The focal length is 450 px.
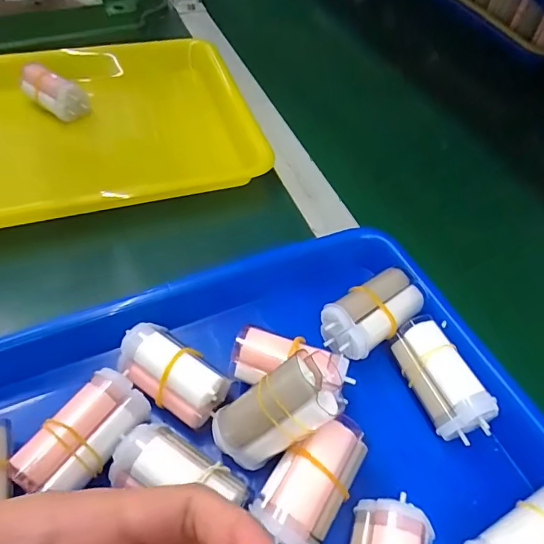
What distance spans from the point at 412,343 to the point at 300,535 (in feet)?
0.415

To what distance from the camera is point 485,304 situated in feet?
2.415

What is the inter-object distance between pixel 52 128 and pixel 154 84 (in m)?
0.144

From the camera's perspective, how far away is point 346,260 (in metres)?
0.332

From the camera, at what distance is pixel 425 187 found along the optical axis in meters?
0.772

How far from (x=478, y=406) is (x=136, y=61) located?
48.7 centimetres

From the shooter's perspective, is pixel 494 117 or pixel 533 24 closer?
pixel 533 24

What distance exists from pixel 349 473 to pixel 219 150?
52.7 cm

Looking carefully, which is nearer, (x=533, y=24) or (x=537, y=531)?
(x=537, y=531)

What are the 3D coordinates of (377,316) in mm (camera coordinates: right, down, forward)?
(65, 27, 278)

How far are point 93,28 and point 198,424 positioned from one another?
1.699ft

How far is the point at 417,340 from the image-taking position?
273 millimetres

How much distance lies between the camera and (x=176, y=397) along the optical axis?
0.245m

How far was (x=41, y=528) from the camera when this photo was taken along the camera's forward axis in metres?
0.136

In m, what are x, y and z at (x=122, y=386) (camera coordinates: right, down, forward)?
(-0.079, 0.061, 0.239)

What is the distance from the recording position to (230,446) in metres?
0.233

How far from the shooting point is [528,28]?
0.572 metres

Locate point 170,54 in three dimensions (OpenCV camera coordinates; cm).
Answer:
(-11.4, -24.4, 50.6)

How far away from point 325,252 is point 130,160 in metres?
0.429

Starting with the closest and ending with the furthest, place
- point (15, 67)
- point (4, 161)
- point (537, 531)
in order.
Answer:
point (537, 531), point (15, 67), point (4, 161)

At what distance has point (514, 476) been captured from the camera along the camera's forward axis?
0.831 feet

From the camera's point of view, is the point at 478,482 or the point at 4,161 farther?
the point at 4,161

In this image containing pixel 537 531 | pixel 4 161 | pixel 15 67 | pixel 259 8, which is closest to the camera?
pixel 537 531
